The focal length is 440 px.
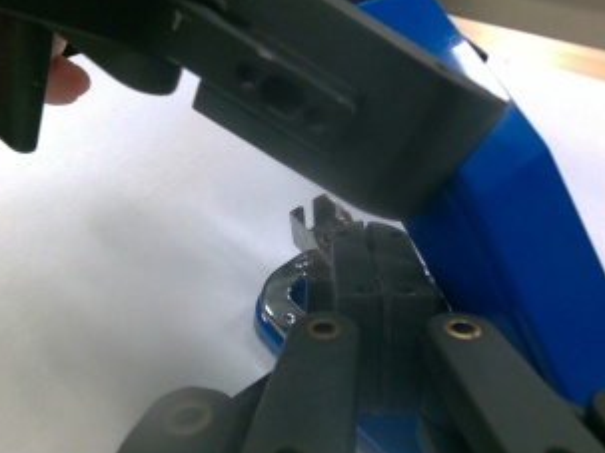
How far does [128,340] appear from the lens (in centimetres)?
15.7

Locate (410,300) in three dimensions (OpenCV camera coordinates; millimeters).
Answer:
(18, 13, 73)

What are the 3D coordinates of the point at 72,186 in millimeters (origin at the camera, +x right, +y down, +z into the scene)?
(-120, -21, 233)

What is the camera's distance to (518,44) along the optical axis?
351 mm

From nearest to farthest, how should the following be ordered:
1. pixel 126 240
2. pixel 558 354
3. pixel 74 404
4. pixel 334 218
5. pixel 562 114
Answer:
1. pixel 558 354
2. pixel 334 218
3. pixel 74 404
4. pixel 126 240
5. pixel 562 114

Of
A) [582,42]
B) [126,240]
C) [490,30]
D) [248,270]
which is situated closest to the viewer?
[248,270]

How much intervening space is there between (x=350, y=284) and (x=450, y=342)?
0.067 ft

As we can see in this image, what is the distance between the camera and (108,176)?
0.774ft

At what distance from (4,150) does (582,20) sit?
1312 mm

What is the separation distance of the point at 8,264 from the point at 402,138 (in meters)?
0.20

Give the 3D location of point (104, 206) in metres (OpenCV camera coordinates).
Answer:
(-0.096, -0.010, 0.218)

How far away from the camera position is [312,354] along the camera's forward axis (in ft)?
0.20

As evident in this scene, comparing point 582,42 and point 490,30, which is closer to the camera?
point 490,30

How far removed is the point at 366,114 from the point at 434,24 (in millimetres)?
38

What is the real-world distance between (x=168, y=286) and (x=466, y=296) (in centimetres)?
12.8

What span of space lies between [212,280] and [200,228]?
33mm

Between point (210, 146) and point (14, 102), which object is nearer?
point (14, 102)

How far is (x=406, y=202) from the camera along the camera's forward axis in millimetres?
69

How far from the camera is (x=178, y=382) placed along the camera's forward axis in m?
0.14

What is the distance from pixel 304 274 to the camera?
150 mm

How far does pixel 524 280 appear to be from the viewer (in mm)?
72

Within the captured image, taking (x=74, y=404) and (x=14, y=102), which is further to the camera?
(x=74, y=404)

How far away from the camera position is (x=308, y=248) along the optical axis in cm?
13.0
